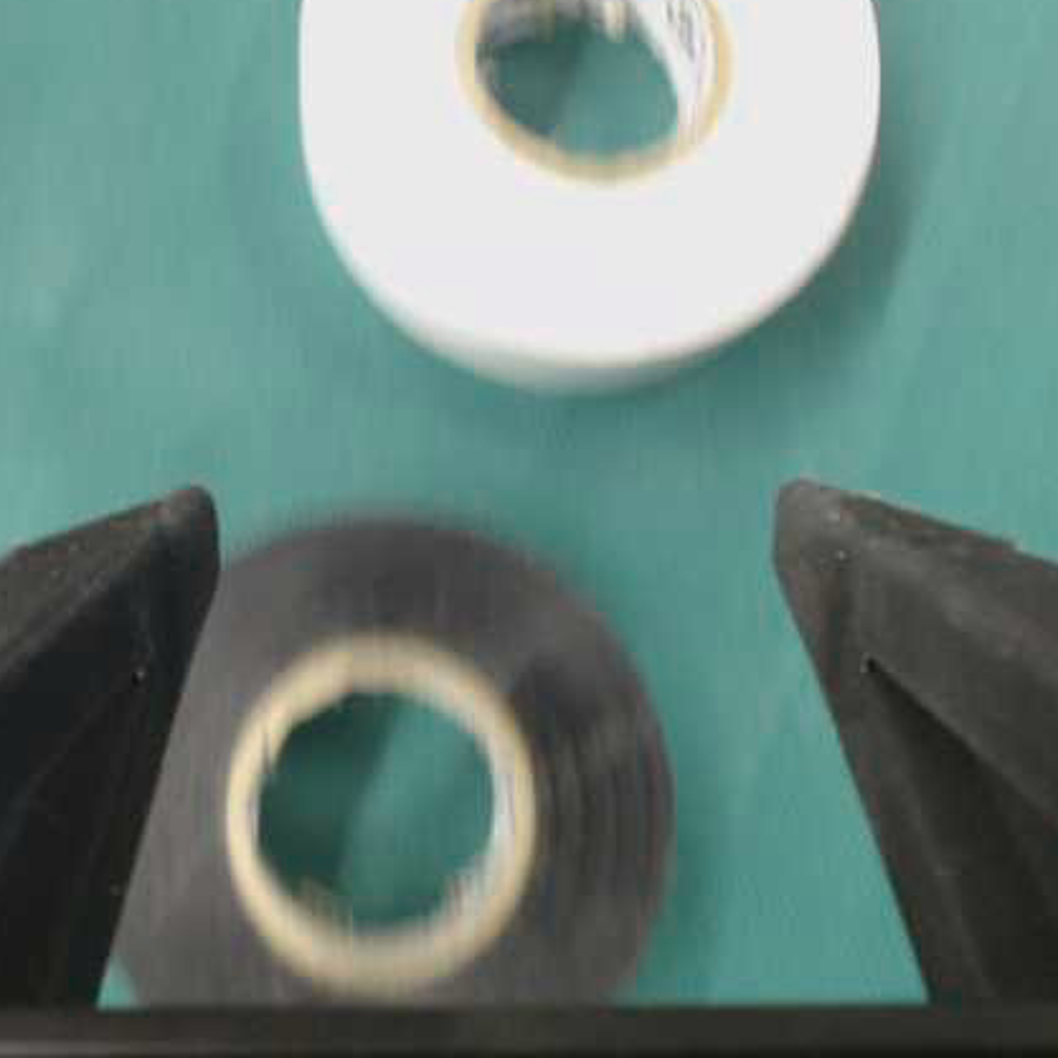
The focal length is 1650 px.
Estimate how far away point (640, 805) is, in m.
0.200
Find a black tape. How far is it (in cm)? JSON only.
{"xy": [460, 589], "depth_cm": 20.3}
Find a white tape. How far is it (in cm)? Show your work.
Pixel: (554, 270)
Edge pixels: (303, 114), (876, 114)
Size in the image = 876 - 303 = 573 px
Real size ≈ 7.6 cm
Depth = focal length × real size / size in the image = 1650 × 7.6 / 573 = 21.9 cm
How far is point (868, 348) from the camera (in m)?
0.232
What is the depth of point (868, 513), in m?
0.137
